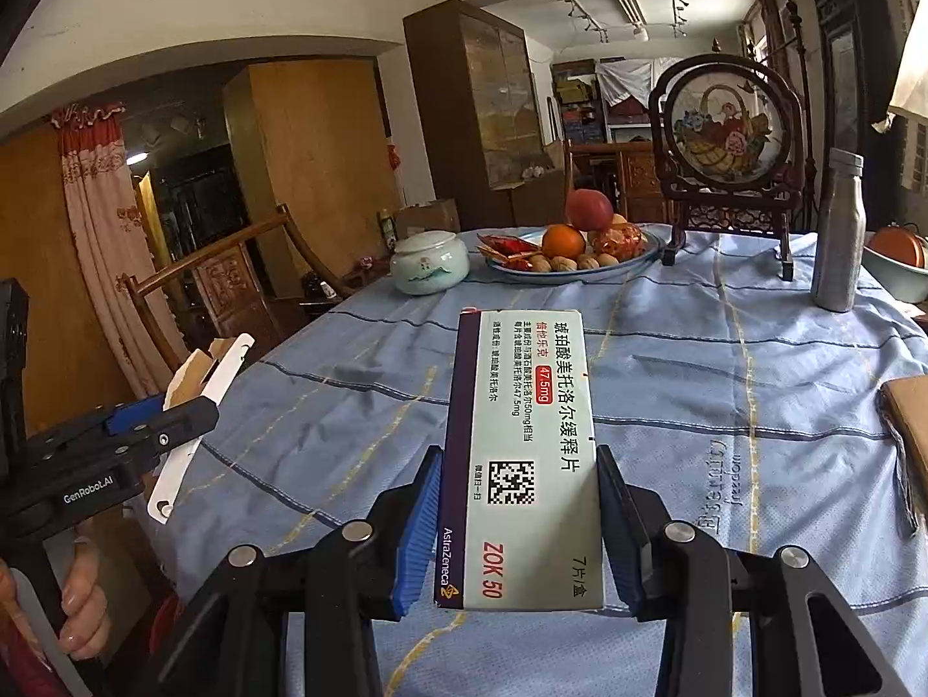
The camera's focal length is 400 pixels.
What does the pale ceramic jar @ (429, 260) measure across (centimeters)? I'd put it at 13.2cm.
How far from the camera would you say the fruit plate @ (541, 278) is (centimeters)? 59.4cm, roughly.
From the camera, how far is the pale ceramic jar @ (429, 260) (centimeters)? About 61.2cm.
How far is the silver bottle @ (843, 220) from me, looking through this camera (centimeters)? It's about 36.3cm away.
